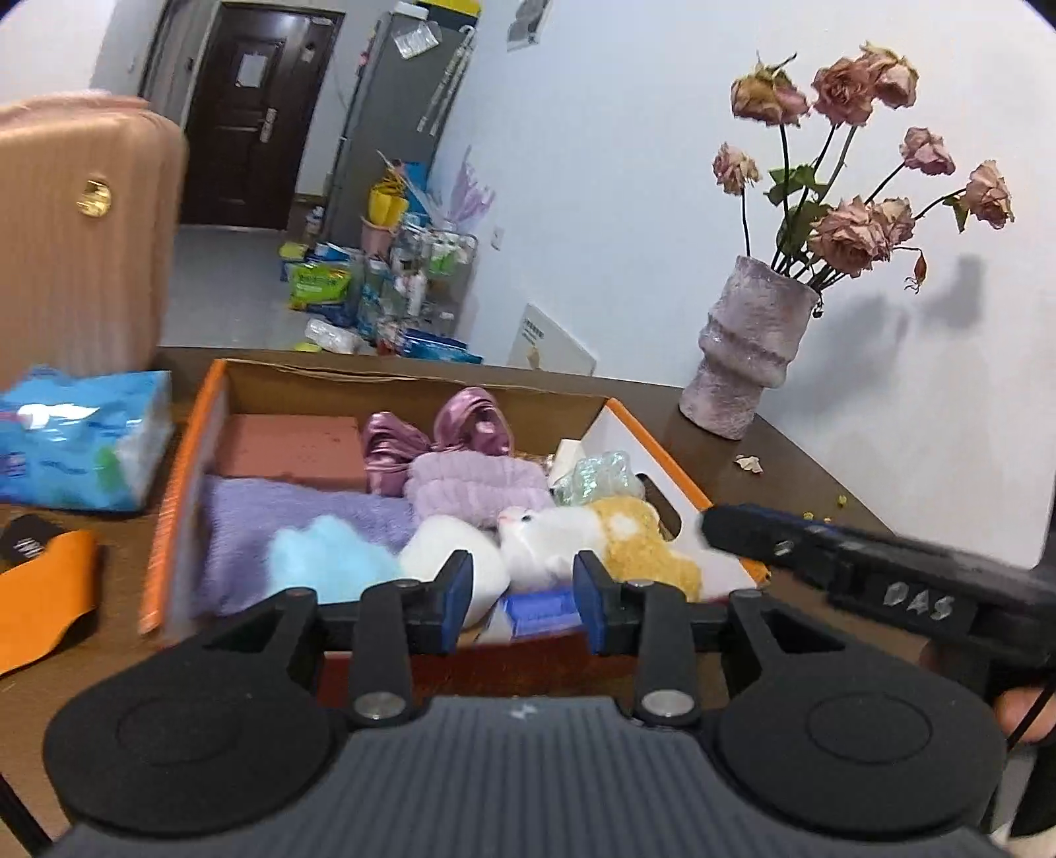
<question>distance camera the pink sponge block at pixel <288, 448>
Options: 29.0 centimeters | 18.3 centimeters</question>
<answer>29.0 centimeters</answer>
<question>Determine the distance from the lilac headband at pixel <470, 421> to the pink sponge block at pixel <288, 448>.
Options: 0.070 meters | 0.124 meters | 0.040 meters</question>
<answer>0.124 meters</answer>
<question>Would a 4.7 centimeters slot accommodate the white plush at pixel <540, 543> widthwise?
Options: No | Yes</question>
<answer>No</answer>
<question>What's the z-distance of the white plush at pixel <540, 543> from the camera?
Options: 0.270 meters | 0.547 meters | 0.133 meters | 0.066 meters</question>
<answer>0.270 meters</answer>
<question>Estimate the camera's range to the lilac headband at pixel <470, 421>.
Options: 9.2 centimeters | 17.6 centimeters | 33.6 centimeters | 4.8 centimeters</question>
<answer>33.6 centimeters</answer>
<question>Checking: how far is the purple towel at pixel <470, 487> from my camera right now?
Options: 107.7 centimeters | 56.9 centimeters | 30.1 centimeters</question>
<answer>30.1 centimeters</answer>
